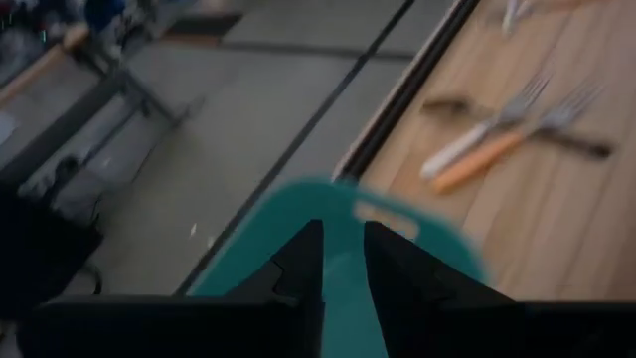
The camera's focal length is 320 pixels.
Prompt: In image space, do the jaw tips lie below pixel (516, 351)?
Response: No.

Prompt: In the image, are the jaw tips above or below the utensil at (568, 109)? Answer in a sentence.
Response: The jaw tips appear below the utensil at (568, 109) in the image.

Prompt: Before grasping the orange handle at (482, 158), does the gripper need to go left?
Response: No

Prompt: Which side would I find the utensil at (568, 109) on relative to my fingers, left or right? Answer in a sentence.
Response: To line up with the utensil at (568, 109), the gripper must shift right.

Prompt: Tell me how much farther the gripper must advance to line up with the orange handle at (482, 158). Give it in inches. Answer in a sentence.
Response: Measured along the approach axis, the fingertips are short of the orange handle at (482, 158) by 9 in.

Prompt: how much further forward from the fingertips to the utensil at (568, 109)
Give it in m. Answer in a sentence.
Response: The gripper's remaining advance to be level with the utensil at (568, 109) is 0.25 m.

